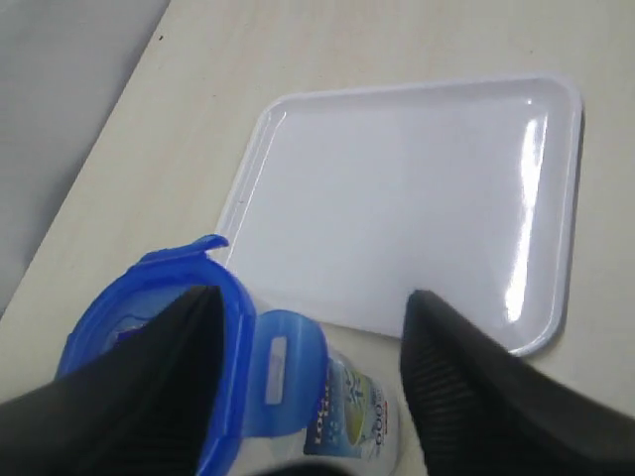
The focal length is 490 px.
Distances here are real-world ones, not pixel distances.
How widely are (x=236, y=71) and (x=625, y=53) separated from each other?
346 mm

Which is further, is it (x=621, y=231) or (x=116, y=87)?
(x=116, y=87)

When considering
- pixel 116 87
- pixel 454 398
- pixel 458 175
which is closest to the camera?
pixel 454 398

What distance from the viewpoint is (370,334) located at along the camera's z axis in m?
0.314

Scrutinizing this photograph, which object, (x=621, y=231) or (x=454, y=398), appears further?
(x=621, y=231)

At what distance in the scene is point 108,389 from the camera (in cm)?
7.3

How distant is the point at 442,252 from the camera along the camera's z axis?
1.028ft

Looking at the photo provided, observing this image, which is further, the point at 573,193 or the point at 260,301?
the point at 260,301

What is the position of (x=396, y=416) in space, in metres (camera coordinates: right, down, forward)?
(0.046, 0.115, 0.281)

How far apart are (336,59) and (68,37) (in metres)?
0.325

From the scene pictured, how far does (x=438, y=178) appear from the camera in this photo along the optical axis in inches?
13.31

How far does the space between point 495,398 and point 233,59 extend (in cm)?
50.4

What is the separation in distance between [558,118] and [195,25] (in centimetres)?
44.4

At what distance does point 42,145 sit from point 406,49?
0.406 metres

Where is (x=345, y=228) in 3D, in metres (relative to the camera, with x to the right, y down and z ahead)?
(0.022, 0.010, 0.356)

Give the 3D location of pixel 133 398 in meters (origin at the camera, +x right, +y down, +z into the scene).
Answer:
(-0.027, 0.027, 0.073)

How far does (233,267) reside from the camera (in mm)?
393

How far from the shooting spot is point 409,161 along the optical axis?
0.355 m

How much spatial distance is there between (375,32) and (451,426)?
40.0 centimetres

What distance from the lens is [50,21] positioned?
540 millimetres

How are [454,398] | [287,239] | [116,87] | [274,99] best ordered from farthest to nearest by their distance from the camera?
[116,87] > [274,99] > [287,239] > [454,398]

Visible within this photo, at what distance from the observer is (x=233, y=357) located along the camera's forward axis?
0.146 metres

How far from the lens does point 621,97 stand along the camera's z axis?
0.303 meters
